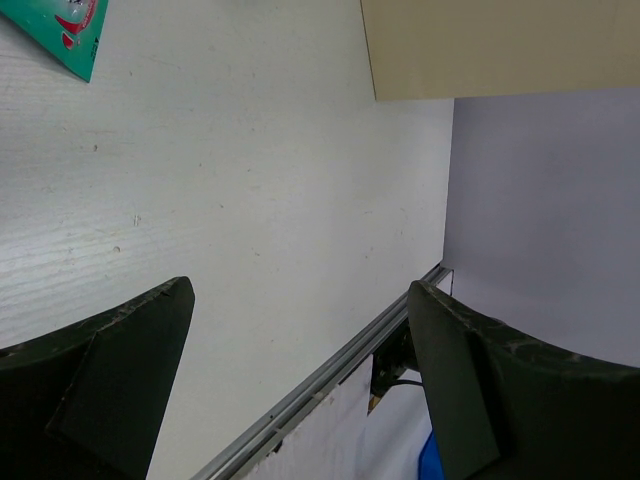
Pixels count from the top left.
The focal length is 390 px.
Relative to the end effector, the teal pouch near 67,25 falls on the left.
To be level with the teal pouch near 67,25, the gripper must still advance 9.7 centimetres.
